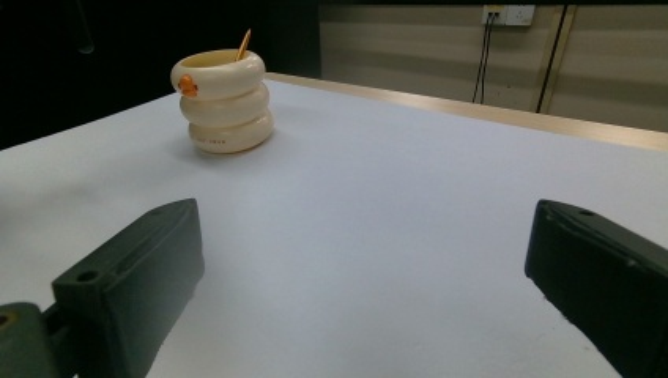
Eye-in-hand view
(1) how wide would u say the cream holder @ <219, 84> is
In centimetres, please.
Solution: Just about 9.4 cm.
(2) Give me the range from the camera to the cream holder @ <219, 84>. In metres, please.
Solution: Close to 0.347 m.
